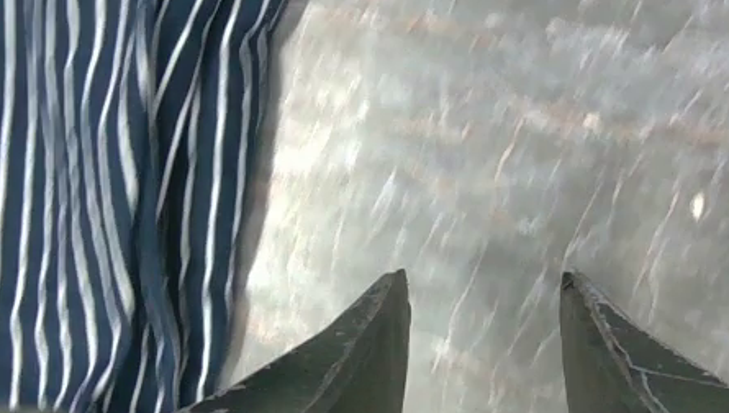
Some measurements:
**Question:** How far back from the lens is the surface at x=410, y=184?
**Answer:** Close to 188 millimetres.

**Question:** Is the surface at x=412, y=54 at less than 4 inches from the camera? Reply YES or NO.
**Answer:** NO.

